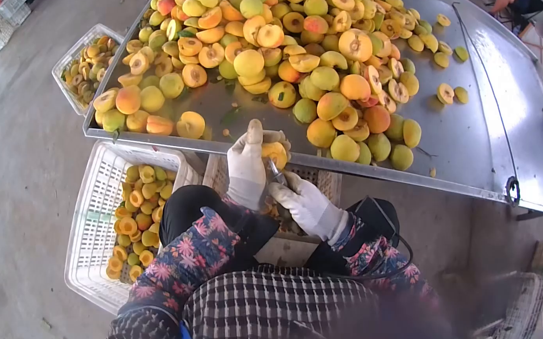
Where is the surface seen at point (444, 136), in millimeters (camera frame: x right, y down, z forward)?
(474, -90, 530)

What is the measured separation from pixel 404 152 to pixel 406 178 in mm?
74

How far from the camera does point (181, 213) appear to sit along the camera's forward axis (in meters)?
0.44

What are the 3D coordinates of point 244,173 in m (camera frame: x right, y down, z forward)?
(-0.039, 0.006, 0.344)

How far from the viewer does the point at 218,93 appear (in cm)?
55.8

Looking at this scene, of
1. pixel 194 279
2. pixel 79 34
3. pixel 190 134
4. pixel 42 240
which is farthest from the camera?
pixel 79 34

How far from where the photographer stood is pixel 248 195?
351mm

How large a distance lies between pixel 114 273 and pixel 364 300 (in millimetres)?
879

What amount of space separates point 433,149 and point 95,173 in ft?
3.31

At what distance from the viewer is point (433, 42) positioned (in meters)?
0.58

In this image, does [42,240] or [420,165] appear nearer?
[420,165]

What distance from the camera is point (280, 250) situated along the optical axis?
0.82 m

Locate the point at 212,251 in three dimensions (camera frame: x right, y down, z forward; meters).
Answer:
(-0.085, 0.120, 0.333)

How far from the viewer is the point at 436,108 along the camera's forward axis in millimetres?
548

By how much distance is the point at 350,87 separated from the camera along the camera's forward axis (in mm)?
453

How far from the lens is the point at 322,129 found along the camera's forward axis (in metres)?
0.50

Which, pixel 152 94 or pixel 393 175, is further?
pixel 152 94

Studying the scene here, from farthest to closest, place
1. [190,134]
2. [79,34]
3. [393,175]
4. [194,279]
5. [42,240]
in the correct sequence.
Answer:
[79,34], [42,240], [190,134], [393,175], [194,279]

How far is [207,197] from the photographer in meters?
0.48

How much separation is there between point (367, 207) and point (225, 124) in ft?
1.17

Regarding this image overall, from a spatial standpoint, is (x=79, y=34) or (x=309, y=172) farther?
(x=79, y=34)

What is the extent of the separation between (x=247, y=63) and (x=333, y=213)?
1.158 ft

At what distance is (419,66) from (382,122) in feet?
1.07
